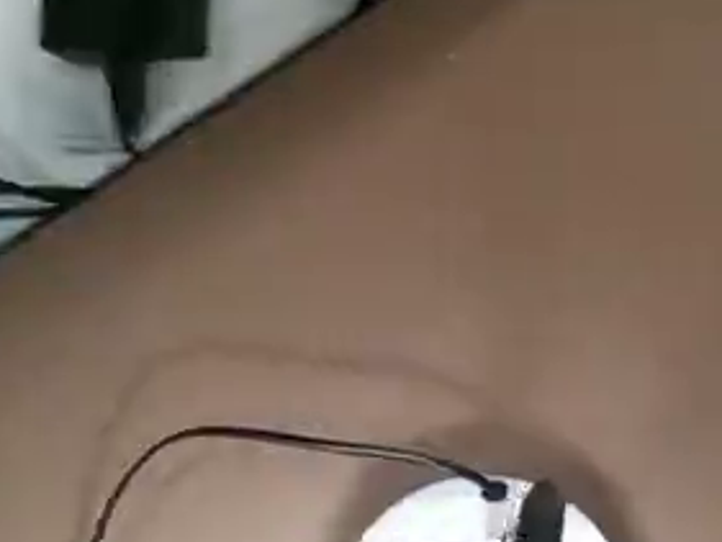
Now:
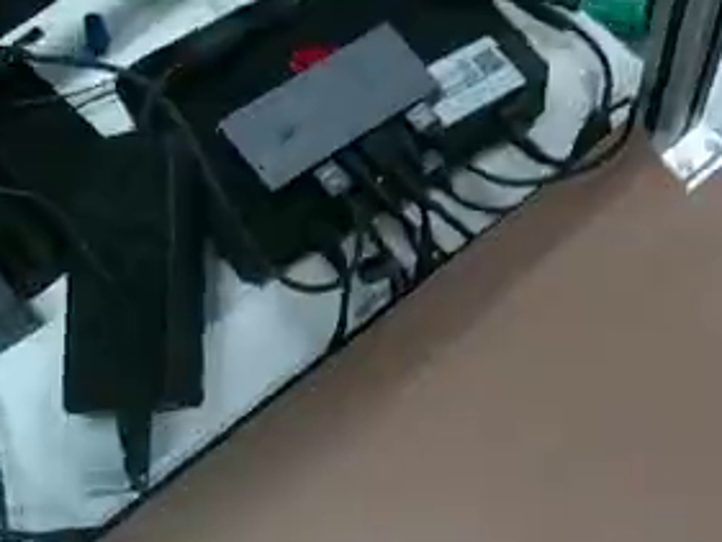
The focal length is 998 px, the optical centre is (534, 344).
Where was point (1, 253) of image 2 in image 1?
out of view
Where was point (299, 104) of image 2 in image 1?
out of view
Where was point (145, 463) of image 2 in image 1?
[137, 119]
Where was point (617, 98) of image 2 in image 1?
out of view
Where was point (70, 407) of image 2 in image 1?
[48, 45]
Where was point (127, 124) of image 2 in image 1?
out of view
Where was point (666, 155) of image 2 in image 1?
out of view
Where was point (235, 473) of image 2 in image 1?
[240, 141]
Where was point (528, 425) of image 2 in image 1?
[575, 117]
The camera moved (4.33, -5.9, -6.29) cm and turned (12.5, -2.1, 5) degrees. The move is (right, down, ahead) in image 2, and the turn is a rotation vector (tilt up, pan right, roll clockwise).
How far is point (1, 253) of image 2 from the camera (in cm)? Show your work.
Match in image 1: out of view, so can't triangulate
Estimated depth ≈ 66.8 cm
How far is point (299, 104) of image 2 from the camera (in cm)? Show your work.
Match in image 1: out of view, so can't triangulate
Estimated depth ≈ 65.6 cm
